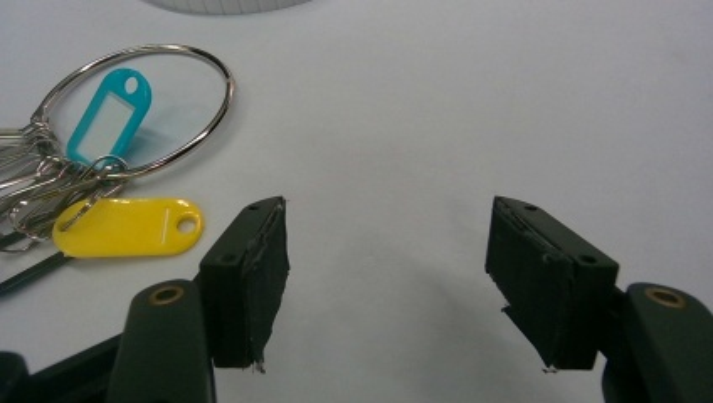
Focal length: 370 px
Operator: Tell me whether the spot at pixel (x=76, y=331) is closer to the camera than the teal tag at (x=110, y=113). Write 1 for yes and 0 for no.
Robot: 1
Operator: Could you work out the distance between the teal tag at (x=110, y=113) and the yellow tag at (x=126, y=227) (inches)? Roughly is fine. Number only.
Robot: 2
Operator: For this photo, is the spot at pixel (x=93, y=73) or the yellow tag at (x=126, y=227) closer to the camera?
Robot: yellow tag at (x=126, y=227)
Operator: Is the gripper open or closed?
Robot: Open
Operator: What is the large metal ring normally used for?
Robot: It is used to hold keys and tags together.
Operator: What's the depth of the spot at pixel (x=63, y=27) in this frame (inches)? Roughly is fine. Number only.
Robot: 8
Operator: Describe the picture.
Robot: A dark two-fingered gripper is over a plain white surface, with a metal ring of keys and colourful plastic tags at the left.
